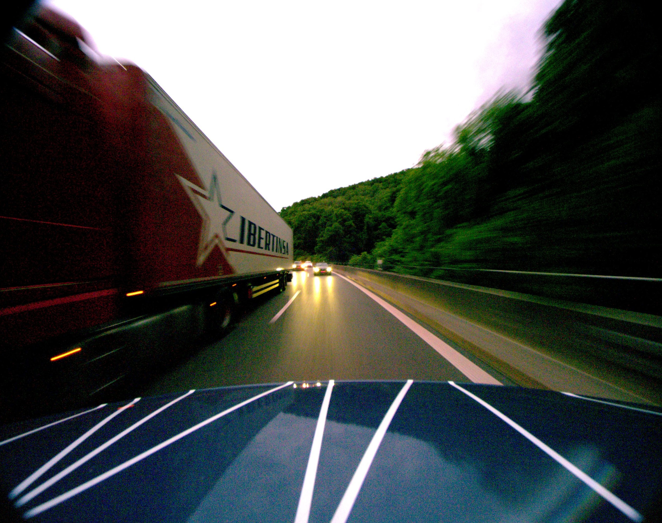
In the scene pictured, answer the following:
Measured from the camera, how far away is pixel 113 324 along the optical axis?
242 cm

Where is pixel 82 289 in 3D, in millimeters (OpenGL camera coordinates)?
(-2313, -236, -2155)

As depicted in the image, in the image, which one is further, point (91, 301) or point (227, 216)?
point (227, 216)

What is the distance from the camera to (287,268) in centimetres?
1353

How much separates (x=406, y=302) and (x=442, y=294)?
2396mm

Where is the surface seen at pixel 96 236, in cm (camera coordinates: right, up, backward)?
(-232, 27, -228)

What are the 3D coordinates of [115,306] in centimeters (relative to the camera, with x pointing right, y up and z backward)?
(-232, -45, -249)

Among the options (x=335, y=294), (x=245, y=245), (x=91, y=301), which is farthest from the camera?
(x=335, y=294)

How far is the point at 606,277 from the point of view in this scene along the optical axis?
486 cm

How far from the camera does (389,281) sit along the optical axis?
35.5 ft

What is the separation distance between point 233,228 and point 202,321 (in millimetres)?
2413

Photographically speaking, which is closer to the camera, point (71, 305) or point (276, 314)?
point (71, 305)

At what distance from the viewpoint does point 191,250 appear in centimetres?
383

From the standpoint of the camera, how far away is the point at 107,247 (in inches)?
94.4

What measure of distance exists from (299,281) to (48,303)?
18018 mm

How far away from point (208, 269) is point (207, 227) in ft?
2.58

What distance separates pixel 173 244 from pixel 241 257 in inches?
108

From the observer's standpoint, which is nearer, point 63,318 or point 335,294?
point 63,318

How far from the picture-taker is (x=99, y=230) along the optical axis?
91.2 inches

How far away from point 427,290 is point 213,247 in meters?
5.71

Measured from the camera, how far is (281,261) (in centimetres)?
1157

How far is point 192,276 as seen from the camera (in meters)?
3.86

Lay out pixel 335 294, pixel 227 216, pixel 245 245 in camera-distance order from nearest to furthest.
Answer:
pixel 227 216
pixel 245 245
pixel 335 294
